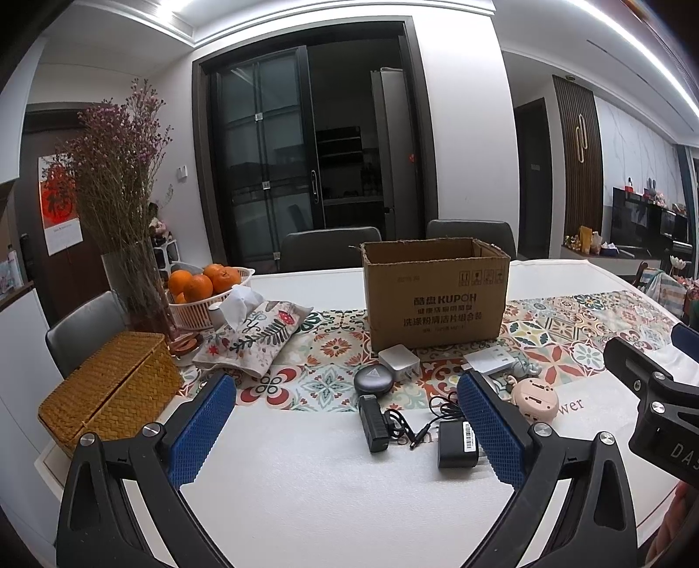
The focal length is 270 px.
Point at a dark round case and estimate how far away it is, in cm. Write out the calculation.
Pixel: (374, 381)
Endpoints: (354, 377), (395, 381)
Apparent size = sqrt((395 - 354)^2 + (381 - 377)^2) = 41 px
Actual size: about 5.5 cm
Depth = focal length * actual size / apparent size = 270 * 5.5 / 41 = 36.2 cm
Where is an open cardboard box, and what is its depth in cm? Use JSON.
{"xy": [437, 302], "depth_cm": 39.0}
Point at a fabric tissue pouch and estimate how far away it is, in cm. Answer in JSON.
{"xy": [254, 337], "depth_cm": 40.9}
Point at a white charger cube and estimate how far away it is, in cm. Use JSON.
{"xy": [400, 361], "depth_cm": 37.7}
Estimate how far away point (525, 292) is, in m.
0.57
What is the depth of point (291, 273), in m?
0.87
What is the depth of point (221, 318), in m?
0.43
